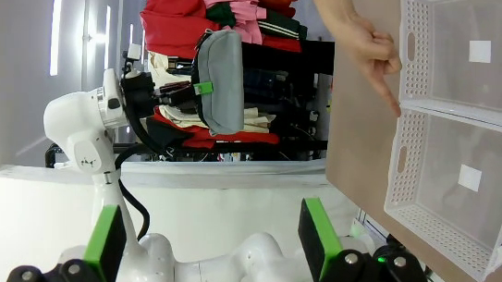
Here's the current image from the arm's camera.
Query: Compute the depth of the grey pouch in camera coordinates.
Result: 674 mm
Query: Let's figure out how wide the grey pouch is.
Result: 96 mm
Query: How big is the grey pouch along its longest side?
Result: 210 mm
